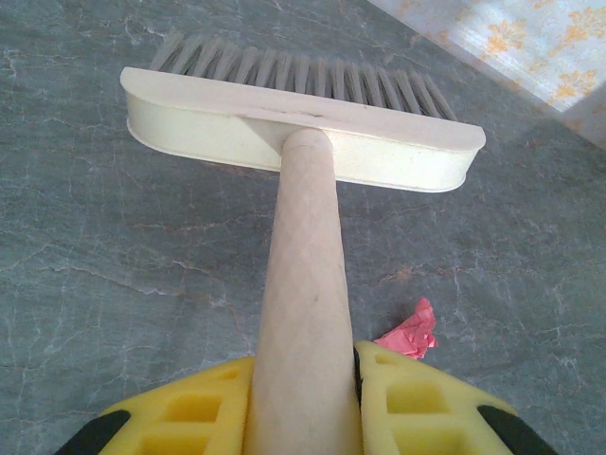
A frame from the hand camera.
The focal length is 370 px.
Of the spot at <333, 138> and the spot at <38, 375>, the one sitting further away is the spot at <38, 375>.
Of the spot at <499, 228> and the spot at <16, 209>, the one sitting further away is the spot at <499, 228>.
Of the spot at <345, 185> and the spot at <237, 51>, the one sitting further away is the spot at <345, 185>.
